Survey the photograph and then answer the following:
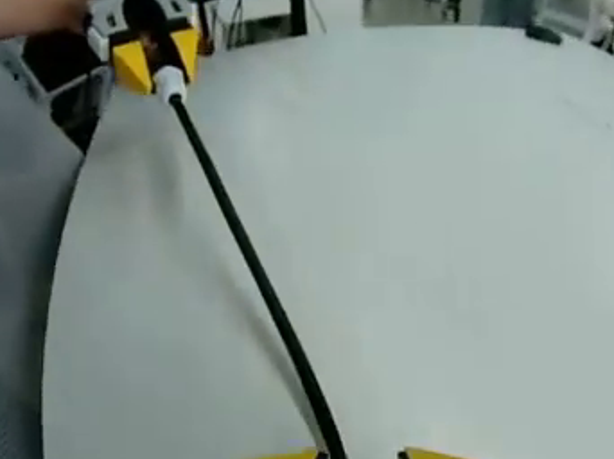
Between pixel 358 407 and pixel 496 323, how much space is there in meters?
0.083

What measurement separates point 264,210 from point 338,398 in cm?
14.2

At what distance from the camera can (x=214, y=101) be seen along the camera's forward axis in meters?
0.444

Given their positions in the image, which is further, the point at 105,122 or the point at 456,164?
the point at 105,122

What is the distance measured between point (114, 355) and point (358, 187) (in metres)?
0.193

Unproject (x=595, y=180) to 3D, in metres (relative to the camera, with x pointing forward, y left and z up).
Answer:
(0.260, -0.247, 0.050)

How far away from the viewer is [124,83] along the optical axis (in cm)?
22.7

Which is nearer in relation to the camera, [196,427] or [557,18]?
[196,427]

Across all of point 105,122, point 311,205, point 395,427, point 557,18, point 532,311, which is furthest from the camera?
point 557,18

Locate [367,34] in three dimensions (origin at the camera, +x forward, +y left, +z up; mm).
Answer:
(677, -109, 389)

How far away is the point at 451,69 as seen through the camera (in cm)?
48.5

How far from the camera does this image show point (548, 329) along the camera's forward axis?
0.531ft

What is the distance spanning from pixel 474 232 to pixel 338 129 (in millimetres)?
171

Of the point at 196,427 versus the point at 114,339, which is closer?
the point at 196,427

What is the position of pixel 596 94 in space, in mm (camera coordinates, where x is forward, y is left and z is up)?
(438, -439, 227)

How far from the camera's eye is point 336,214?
248 mm

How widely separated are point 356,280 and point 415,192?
92mm

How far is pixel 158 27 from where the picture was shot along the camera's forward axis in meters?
0.256

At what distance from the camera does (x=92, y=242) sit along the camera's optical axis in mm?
257

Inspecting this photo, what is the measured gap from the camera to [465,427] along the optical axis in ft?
0.434

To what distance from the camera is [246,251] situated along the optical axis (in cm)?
20.2

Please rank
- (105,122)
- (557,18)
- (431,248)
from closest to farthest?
(431,248) < (105,122) < (557,18)

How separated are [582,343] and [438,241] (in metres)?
0.104
